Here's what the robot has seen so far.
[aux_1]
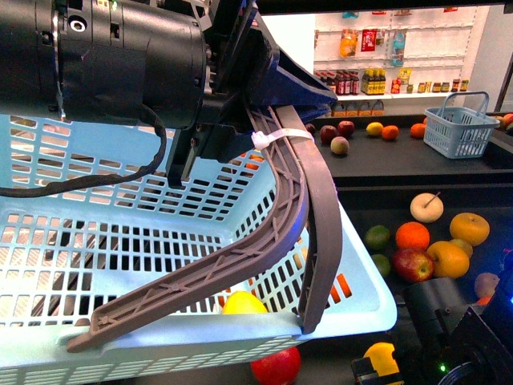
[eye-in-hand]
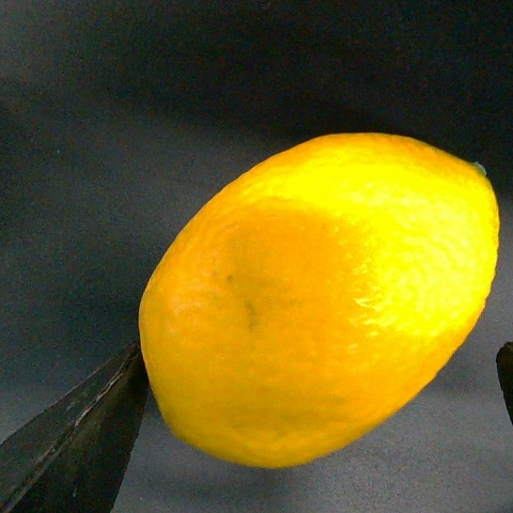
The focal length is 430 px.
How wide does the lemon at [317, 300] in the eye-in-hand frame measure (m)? 0.055
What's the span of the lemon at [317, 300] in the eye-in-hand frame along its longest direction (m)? 0.082
